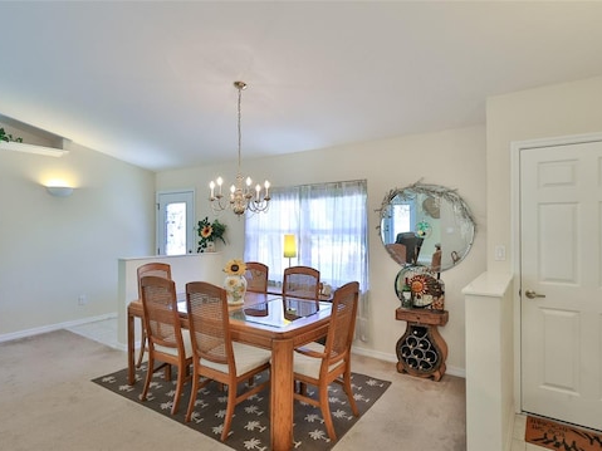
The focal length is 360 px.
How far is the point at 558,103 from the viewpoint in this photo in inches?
105

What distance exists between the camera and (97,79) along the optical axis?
3140 mm

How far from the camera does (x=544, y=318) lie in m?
2.69

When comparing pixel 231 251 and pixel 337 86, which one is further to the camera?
pixel 231 251

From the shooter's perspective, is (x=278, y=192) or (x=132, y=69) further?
(x=278, y=192)

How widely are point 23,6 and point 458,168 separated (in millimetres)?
3660

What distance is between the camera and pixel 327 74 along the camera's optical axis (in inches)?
107

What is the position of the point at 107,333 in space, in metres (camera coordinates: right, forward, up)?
(-2.57, 4.58, -1.43)

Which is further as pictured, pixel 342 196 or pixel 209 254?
pixel 209 254

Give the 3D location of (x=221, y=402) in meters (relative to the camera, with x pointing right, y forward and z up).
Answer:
(-0.64, 2.81, -1.42)

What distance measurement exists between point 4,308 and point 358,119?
15.8ft

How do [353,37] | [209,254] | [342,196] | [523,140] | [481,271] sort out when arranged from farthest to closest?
1. [209,254]
2. [342,196]
3. [481,271]
4. [523,140]
5. [353,37]

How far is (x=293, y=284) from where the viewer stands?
3.58m

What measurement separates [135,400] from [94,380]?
2.19 ft

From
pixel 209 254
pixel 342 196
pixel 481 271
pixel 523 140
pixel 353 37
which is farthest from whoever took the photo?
pixel 209 254

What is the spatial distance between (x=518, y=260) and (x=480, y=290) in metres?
0.98

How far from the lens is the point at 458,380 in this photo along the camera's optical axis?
3315 millimetres

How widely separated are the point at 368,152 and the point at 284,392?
266cm

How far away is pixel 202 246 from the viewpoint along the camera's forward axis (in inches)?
207

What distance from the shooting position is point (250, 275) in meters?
3.88

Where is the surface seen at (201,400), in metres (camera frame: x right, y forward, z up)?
(-0.81, 2.85, -1.42)

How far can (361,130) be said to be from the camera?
12.1 feet

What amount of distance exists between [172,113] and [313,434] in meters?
3.24
